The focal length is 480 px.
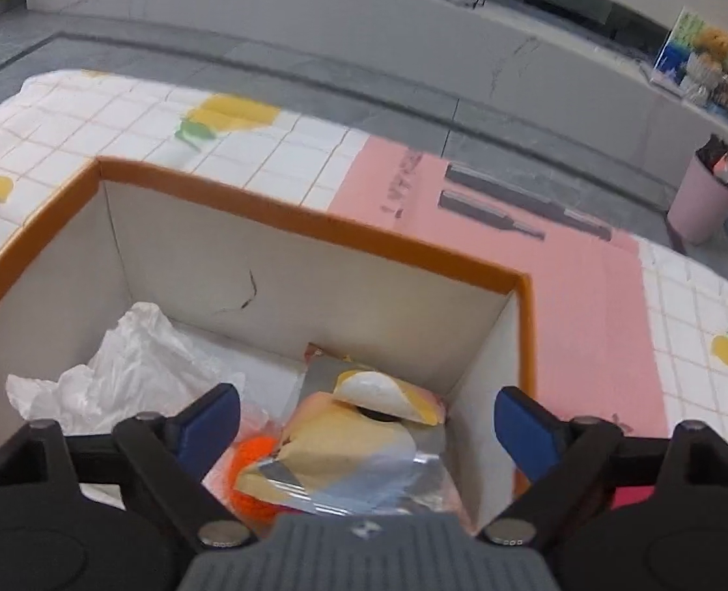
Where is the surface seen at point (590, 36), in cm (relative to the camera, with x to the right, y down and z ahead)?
(76.6, -86.8, 135.0)

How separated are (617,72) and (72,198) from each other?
149.3 cm

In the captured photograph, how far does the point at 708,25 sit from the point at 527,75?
73.2cm

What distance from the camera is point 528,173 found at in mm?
1221

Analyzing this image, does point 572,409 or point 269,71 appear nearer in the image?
point 572,409

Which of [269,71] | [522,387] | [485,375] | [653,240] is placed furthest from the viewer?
[269,71]

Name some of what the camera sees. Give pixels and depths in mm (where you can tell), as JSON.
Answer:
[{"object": "orange-rimmed box", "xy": [310, 222], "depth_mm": 203}, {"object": "foil snack packet", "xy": [350, 463]}, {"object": "crumpled white plastic bag", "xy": [136, 366], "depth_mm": 178}, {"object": "orange ball", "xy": [256, 450]}]

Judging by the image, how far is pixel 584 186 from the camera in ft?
4.096

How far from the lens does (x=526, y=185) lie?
1.180 m

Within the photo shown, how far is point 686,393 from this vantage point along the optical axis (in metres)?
0.318

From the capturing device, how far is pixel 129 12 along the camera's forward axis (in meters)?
1.452

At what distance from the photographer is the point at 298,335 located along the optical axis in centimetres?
25.1

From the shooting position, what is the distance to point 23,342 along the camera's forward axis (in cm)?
17.5

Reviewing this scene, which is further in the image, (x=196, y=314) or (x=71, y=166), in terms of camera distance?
(x=71, y=166)

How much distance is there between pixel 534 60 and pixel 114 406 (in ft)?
4.809

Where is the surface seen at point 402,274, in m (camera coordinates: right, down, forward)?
(0.016, -0.009, 0.210)

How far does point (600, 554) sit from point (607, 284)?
0.376 meters

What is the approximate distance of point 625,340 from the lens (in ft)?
1.120
